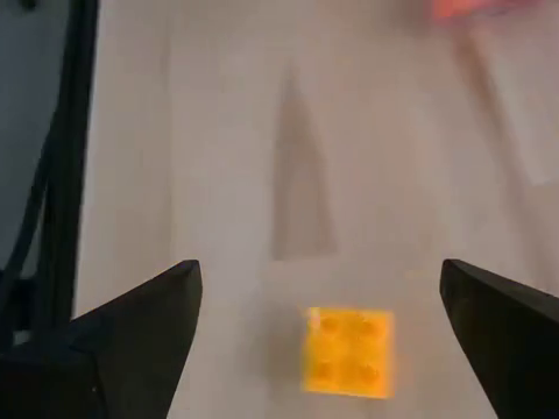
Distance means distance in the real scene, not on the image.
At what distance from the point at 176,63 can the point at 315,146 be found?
103 mm

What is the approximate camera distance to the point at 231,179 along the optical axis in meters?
0.20

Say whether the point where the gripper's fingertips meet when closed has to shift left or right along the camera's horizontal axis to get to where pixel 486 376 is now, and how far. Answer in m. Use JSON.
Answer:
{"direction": "right", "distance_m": 0.034}

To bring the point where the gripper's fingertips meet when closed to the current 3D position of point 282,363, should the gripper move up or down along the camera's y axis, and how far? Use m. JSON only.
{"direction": "down", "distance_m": 0.048}

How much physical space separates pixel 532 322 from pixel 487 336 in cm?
1.6

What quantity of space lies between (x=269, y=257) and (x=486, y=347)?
0.11 m

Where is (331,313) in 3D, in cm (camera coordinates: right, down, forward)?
(2.0, 4.1, 14.8)

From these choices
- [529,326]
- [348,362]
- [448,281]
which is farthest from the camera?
[348,362]

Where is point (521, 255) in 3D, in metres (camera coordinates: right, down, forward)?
(0.106, 0.020, 0.162)

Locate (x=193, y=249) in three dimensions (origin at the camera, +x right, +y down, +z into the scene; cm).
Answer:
(-4.2, 2.0, 18.8)

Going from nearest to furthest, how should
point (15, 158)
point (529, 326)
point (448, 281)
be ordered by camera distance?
point (529, 326) → point (448, 281) → point (15, 158)

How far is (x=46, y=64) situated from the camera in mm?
245

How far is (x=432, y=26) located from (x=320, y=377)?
7.56 inches

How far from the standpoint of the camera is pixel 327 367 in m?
0.14

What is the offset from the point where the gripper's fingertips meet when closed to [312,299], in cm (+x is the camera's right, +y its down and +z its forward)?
(0.2, 2.2, 6.2)

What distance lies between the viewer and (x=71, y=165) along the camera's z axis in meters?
0.21

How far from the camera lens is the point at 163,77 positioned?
0.743 feet

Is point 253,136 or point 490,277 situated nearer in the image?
point 490,277

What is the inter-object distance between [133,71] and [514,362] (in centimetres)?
23.8

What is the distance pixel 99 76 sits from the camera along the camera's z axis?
23.5 centimetres

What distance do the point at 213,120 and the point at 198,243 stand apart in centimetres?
7.0

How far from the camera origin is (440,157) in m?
0.18

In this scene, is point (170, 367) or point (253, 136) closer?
point (170, 367)

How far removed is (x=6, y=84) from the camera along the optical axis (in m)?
0.24

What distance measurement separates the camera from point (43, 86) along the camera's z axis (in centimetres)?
23.9

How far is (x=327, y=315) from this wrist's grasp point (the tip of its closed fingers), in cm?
4.6

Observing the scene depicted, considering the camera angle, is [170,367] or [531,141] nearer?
[170,367]
